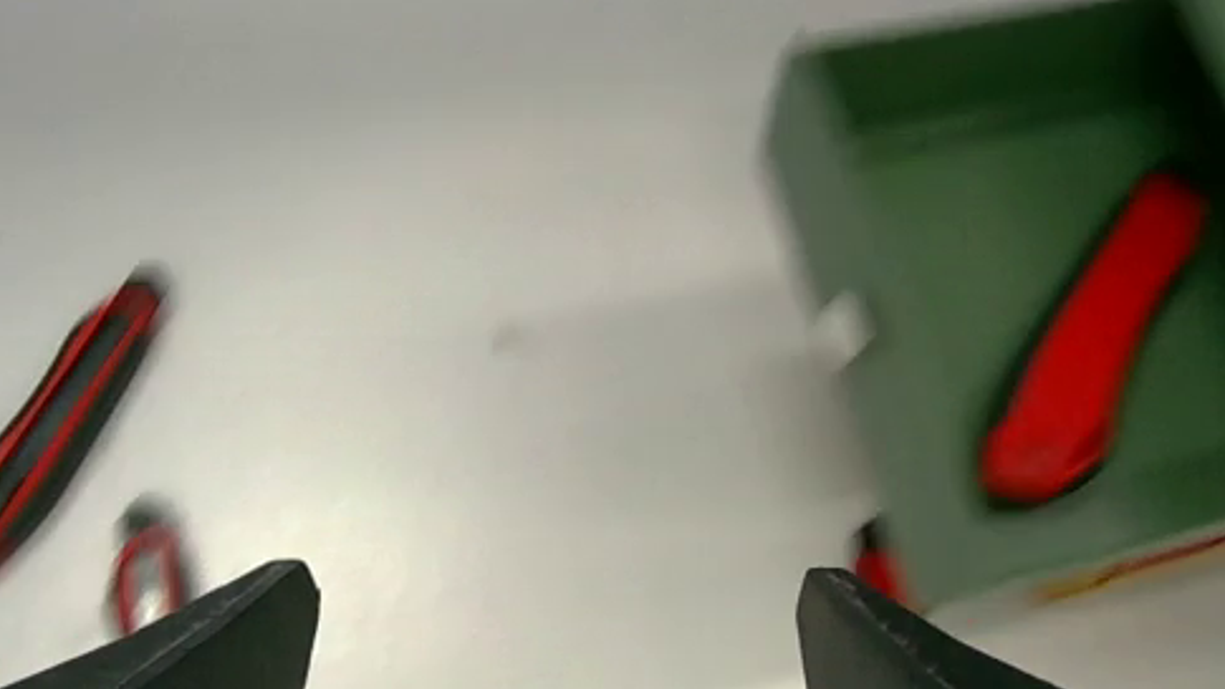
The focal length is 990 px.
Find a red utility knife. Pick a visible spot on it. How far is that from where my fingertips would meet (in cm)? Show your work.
Where the fingertips would meet: at (557, 584), depth ≈ 14.9 cm
Red utility knife: at (1049, 442), depth ≈ 31.4 cm
Forward = object depth - fingertip depth = 31.4 - 14.9 = 16.5 cm
Right of the fingertips ≈ 15.1 cm
Down from the fingertips ≈ -2.6 cm
Total distance = √(forward² + right² + down²) = √(16.5² + 15.1² + (-2.6)²) = 22.5 cm
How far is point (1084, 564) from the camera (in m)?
0.313
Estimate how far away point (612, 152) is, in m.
0.530
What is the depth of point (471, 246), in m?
0.503
